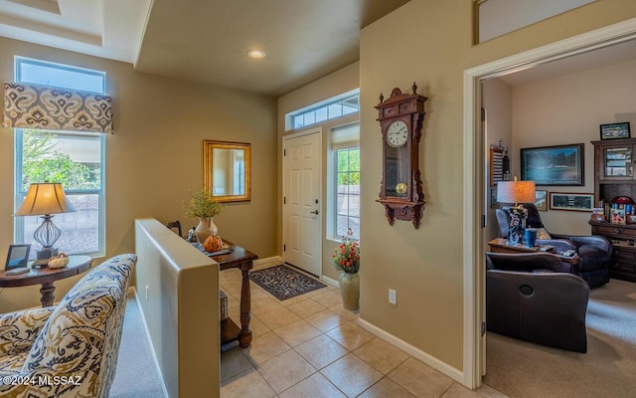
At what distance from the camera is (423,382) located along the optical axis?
192cm

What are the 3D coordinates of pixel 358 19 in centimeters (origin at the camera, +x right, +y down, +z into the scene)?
(34, -153, 240)

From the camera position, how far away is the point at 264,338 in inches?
97.6

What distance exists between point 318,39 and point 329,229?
2.28m

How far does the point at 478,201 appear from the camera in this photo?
6.12 ft

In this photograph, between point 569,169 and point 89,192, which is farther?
point 569,169

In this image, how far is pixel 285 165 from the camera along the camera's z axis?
457cm

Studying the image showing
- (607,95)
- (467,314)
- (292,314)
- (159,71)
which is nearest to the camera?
(467,314)

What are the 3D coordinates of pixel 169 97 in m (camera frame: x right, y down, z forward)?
(-1.96, -1.35, 3.71)

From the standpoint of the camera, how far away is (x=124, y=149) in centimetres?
343

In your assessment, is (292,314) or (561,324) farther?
(292,314)

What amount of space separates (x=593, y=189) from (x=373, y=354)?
173 inches

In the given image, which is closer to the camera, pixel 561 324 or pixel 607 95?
pixel 561 324

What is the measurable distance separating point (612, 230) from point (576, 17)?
391cm

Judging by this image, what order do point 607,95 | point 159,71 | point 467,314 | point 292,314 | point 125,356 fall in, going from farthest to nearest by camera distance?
point 607,95 → point 159,71 → point 292,314 → point 125,356 → point 467,314

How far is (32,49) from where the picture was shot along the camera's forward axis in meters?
2.93

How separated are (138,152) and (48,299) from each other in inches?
71.1

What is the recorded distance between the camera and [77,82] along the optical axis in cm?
320

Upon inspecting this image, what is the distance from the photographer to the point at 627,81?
12.9 ft

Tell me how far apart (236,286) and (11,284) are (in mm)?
2113

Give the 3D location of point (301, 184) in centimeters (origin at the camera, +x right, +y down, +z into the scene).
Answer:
(-25, -22, 425)

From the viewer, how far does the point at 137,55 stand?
3.10 meters

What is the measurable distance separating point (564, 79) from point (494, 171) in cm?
190
